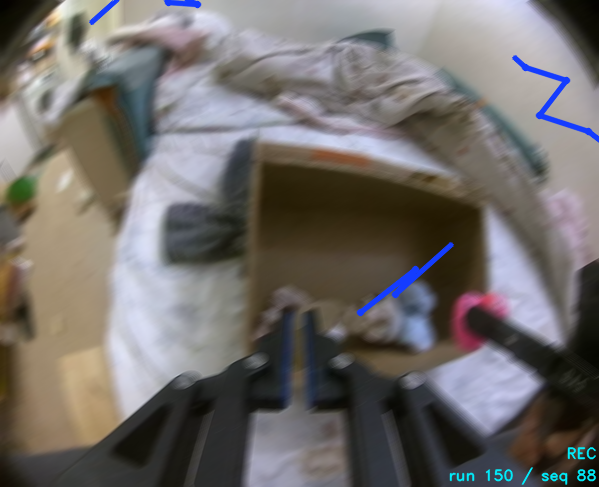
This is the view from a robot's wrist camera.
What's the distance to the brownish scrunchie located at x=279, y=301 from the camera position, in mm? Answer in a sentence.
The brownish scrunchie located at x=279, y=301 has a depth from the camera of 255 mm.
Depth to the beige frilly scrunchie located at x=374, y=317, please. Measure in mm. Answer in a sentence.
In camera coordinates, the beige frilly scrunchie located at x=374, y=317 has a depth of 244 mm.
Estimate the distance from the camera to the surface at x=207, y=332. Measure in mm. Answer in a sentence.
The camera is separated from the surface at x=207, y=332 by 249 mm.
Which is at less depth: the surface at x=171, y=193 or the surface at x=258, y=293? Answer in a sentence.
Weighing the surface at x=171, y=193 against the surface at x=258, y=293 for camera distance, the nearer is the surface at x=258, y=293.
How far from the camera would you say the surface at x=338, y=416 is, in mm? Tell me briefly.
The camera depth at the surface at x=338, y=416 is 224 mm.
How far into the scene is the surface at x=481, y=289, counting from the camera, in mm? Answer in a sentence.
The camera sees the surface at x=481, y=289 at a depth of 223 mm.
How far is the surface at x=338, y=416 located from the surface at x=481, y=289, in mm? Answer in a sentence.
The vector from the surface at x=338, y=416 to the surface at x=481, y=289 has a length of 238 mm.
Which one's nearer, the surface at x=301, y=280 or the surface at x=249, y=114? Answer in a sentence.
Looking at the surface at x=301, y=280 and the surface at x=249, y=114, the camera sits closer to the surface at x=301, y=280.
